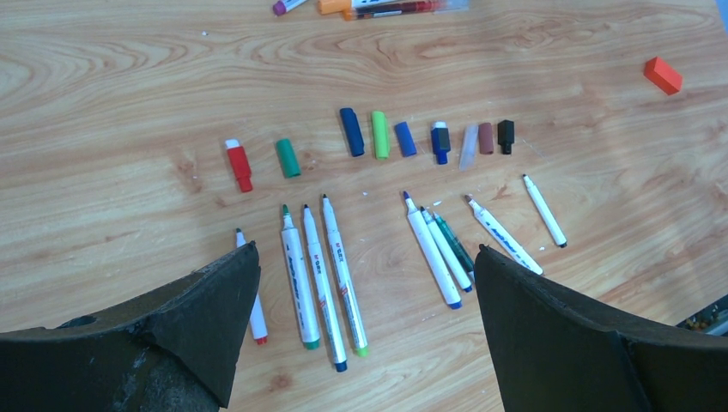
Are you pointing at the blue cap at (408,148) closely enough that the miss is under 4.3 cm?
No

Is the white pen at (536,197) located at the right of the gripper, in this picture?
Yes

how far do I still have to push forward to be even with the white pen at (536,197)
16.6 cm

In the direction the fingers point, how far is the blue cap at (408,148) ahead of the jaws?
17.3 cm

